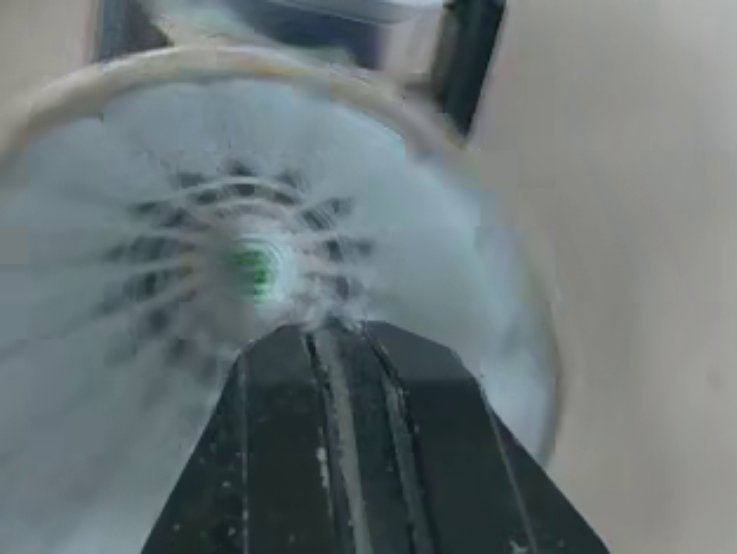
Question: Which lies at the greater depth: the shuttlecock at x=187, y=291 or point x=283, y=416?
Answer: the shuttlecock at x=187, y=291

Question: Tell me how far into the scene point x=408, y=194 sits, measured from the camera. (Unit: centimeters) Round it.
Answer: 11cm

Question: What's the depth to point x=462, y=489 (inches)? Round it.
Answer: 3in

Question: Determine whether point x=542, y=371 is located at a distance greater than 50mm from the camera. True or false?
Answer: true

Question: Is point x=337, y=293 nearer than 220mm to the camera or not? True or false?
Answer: true

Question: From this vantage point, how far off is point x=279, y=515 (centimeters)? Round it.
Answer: 6cm

